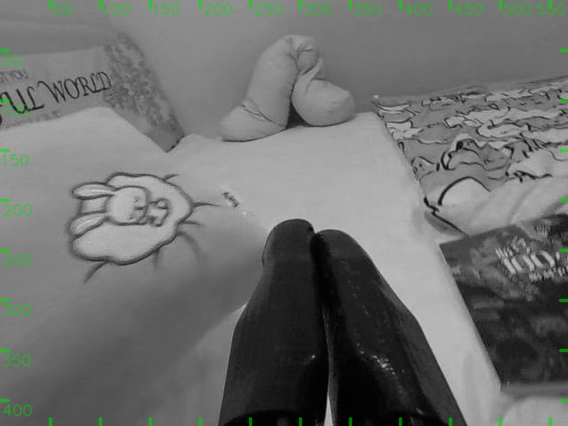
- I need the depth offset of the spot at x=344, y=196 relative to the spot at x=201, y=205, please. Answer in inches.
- The spot at x=344, y=196 sits 15.3 inches further back.
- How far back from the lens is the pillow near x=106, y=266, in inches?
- Roughly 8.5 inches.
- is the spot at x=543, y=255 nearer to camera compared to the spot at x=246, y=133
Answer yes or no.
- yes
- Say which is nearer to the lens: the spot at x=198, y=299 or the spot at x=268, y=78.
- the spot at x=198, y=299
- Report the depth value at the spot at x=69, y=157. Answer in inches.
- Maybe 10.4 inches.
